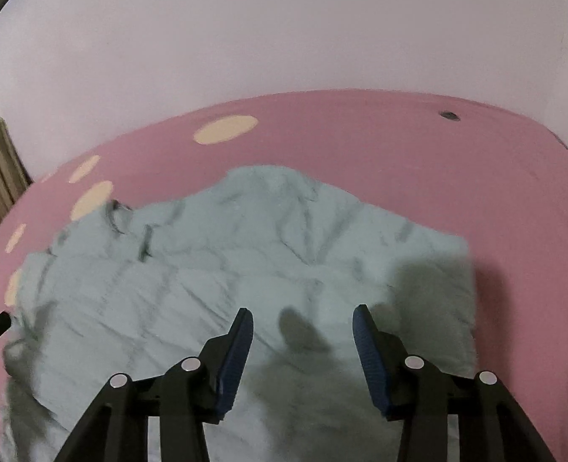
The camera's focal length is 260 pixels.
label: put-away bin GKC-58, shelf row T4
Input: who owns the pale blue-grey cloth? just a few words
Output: can't tell from the photo
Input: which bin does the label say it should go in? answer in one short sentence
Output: it should go in bin GKC-58.
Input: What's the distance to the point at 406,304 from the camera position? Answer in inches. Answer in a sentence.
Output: In this image, the depth of the point at 406,304 is roughly 5.8 inches.
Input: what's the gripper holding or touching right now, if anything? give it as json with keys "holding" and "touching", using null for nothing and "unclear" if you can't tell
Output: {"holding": null, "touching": "unclear"}
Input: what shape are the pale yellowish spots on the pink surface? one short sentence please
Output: they look like rounded ovals.
